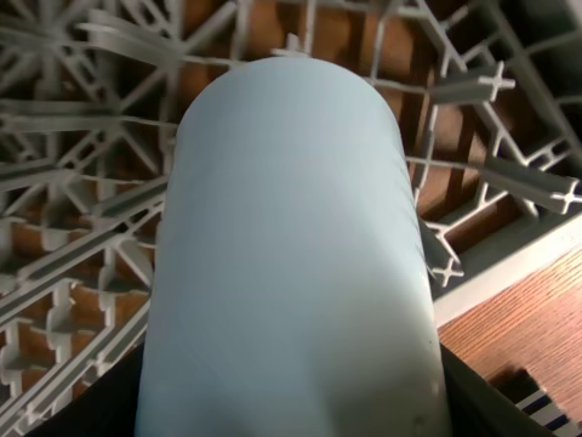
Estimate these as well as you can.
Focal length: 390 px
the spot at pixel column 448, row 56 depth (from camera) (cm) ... 21
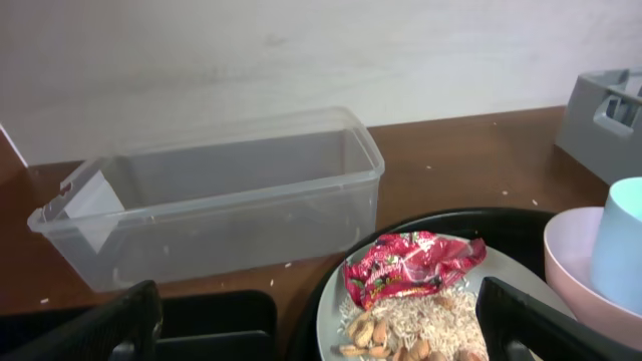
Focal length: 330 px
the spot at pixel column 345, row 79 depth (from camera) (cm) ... 57
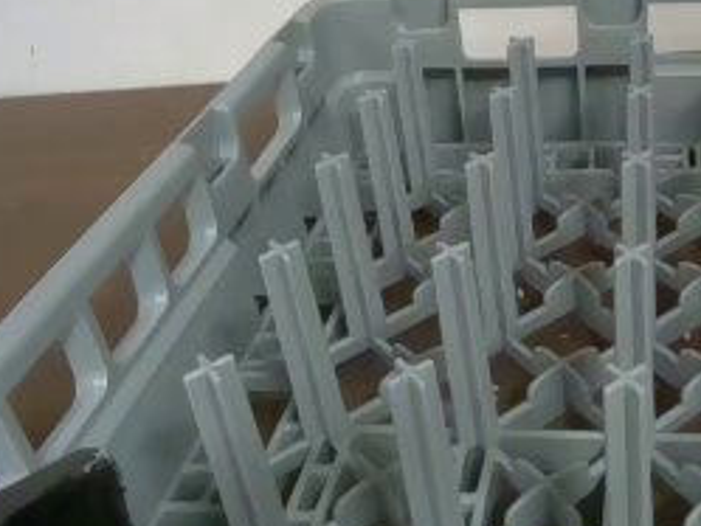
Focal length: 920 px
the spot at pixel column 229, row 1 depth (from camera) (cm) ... 62
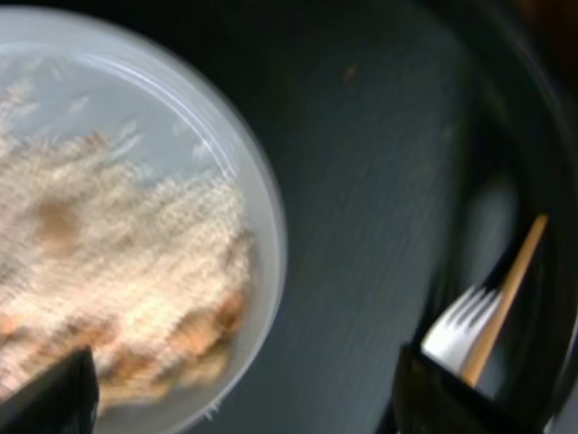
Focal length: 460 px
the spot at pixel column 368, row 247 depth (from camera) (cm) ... 22
